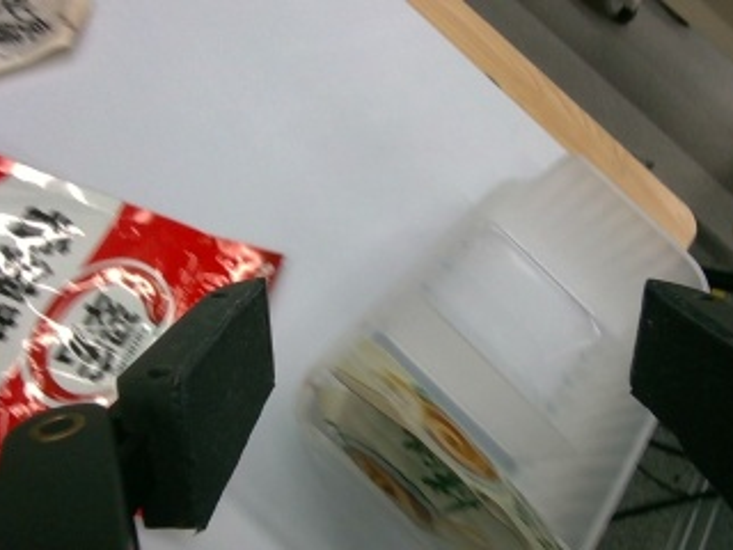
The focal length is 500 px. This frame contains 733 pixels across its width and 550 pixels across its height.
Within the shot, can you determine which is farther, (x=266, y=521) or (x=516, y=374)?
(x=516, y=374)

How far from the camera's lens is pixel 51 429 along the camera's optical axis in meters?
0.066

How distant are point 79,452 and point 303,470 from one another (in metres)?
0.231

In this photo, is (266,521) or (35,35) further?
(35,35)

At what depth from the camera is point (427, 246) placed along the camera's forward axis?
0.355 metres

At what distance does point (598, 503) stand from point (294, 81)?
1.126 ft

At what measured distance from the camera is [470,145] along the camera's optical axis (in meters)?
0.405

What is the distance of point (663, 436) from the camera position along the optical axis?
107.6 cm

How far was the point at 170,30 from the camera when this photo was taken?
14.76 inches

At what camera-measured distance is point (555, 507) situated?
0.827 ft

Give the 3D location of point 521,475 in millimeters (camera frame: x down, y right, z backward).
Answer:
(124, 95, -299)

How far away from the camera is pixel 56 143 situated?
317 millimetres

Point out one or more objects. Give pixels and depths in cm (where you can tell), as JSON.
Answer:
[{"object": "bin", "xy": [564, 285], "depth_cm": 36.5}, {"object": "packet", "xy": [429, 457]}, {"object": "red bag", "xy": [37, 319], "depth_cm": 27.1}]

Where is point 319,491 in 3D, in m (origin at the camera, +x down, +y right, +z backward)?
(0.118, -0.025, -0.273)

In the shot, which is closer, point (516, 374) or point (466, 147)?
point (516, 374)

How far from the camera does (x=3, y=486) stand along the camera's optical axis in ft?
0.186

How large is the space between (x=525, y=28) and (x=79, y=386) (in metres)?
1.617

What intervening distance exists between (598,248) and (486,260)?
0.258ft
